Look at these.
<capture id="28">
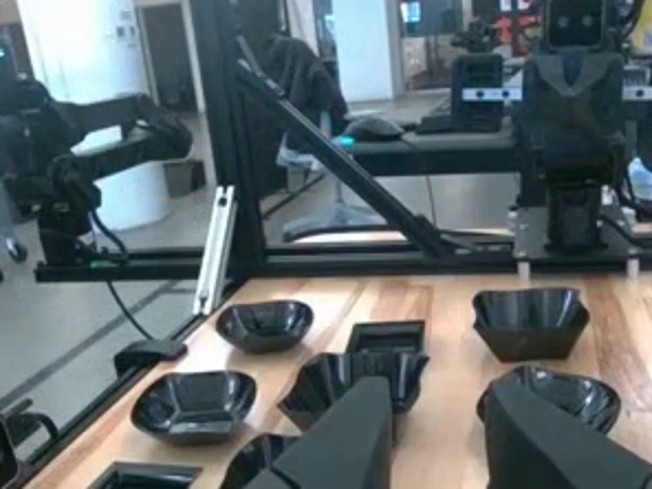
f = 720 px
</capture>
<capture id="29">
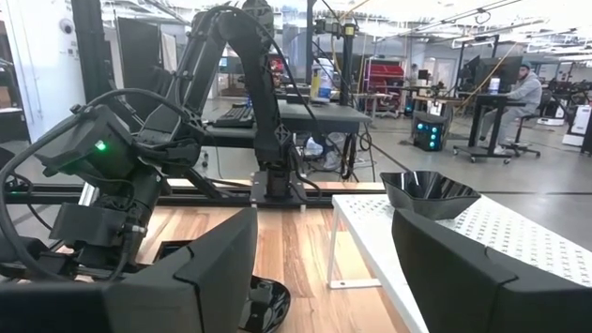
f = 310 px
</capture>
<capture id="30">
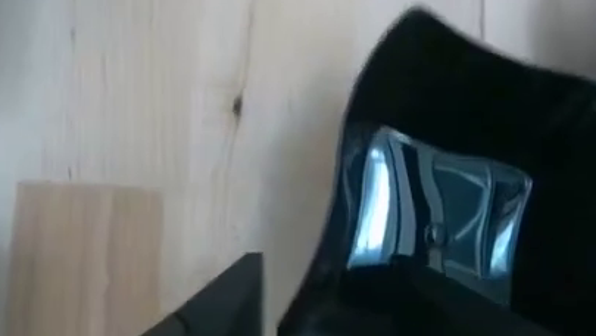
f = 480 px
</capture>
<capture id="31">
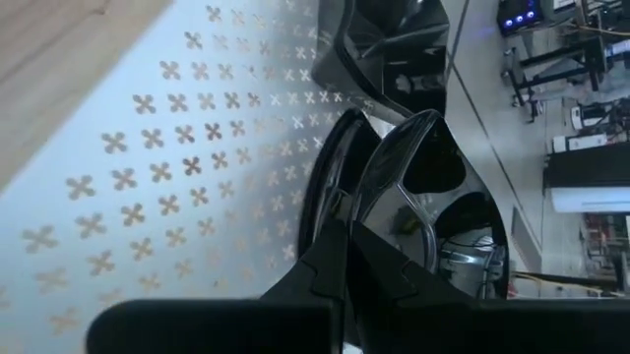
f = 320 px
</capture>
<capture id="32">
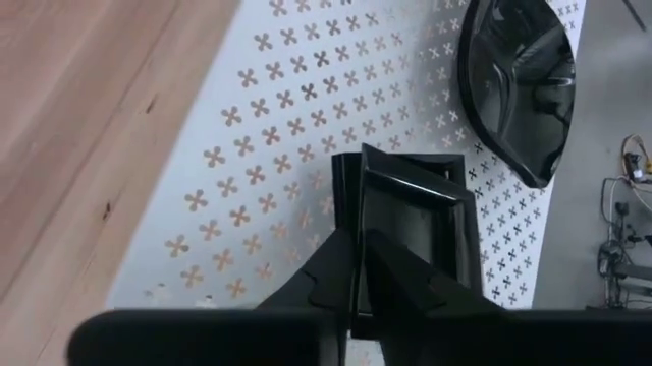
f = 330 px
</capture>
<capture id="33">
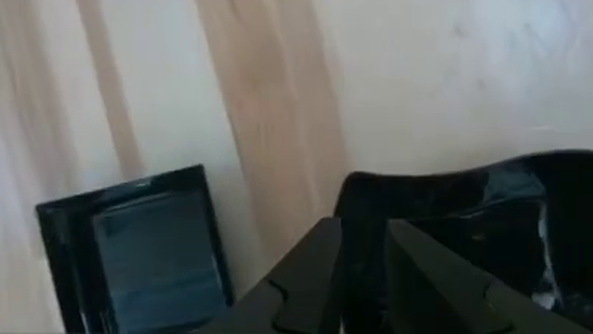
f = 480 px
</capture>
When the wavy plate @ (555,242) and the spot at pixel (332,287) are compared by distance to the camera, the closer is the spot at pixel (332,287).
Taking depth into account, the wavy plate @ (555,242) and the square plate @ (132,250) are 134 mm apart.
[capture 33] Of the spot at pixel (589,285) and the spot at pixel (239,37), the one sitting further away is the spot at pixel (239,37).
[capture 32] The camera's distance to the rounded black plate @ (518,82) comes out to 170 mm.
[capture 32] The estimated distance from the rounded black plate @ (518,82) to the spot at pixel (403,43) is 65 mm.
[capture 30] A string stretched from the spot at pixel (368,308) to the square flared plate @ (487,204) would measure 42 mm.
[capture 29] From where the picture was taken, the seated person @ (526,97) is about 4187 mm away.
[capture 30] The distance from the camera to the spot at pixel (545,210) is 121 mm.
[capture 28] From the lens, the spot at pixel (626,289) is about 658 mm away.
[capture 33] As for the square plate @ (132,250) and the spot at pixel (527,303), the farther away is the square plate @ (132,250).
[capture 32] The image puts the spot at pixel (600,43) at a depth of 2477 mm.
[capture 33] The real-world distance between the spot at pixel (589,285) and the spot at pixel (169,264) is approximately 130 mm.
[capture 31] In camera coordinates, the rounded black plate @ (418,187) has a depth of 127 mm.
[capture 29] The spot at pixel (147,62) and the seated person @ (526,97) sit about 4928 mm from each other.
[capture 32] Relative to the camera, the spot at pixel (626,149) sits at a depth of 2561 mm.
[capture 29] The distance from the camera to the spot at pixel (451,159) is 4487 mm.
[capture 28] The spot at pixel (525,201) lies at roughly 836 mm from the camera.
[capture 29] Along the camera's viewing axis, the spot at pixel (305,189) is 748 mm out.
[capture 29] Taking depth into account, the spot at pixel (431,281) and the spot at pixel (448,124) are 5436 mm apart.
